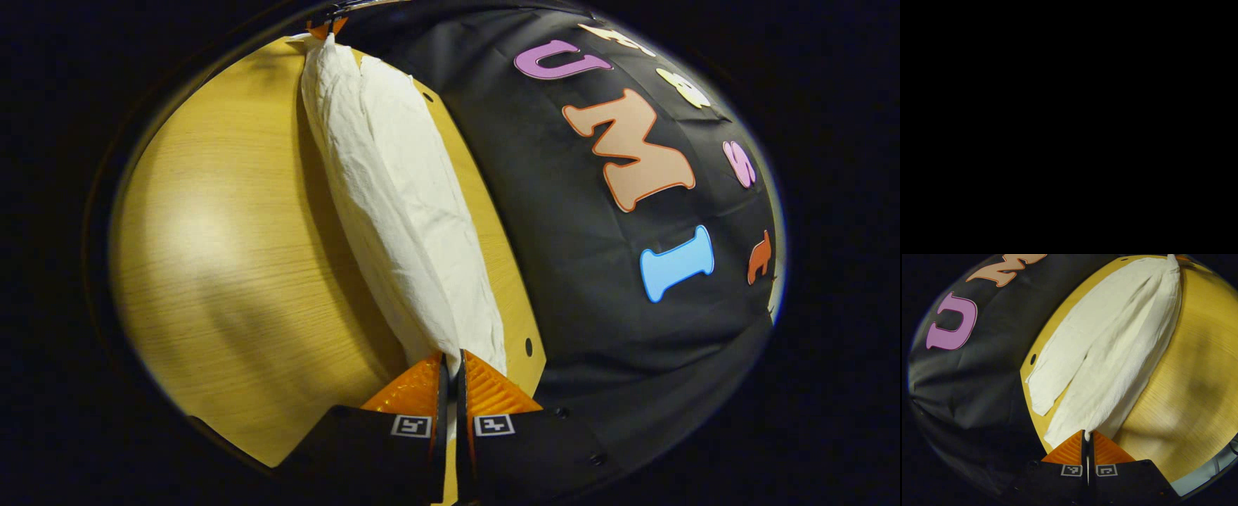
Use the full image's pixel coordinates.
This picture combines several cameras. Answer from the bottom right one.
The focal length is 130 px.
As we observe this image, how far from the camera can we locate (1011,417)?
0.687m

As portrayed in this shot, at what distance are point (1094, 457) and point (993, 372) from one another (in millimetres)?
637

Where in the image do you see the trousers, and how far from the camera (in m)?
(1108, 343), 0.199 m

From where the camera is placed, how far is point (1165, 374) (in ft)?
0.391

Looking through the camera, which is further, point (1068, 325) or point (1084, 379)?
point (1068, 325)

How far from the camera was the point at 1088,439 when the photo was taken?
116mm

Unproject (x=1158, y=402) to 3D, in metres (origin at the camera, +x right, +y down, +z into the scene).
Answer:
(0.108, 0.031, 0.120)

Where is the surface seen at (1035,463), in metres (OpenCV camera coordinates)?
(-0.027, 0.066, 0.065)

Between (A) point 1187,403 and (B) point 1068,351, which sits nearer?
(A) point 1187,403

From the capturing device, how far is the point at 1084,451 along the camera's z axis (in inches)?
3.57

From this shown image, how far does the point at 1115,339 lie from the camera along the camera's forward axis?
192 millimetres

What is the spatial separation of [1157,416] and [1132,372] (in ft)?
0.235

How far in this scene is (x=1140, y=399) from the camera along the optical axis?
0.139 m

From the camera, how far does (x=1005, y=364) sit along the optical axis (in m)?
0.575

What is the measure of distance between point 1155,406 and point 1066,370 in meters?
0.223

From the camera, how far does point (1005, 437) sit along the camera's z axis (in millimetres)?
626

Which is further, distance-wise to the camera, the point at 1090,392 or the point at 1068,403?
the point at 1068,403

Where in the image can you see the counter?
(1208,367)

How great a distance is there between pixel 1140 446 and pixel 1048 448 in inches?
9.42
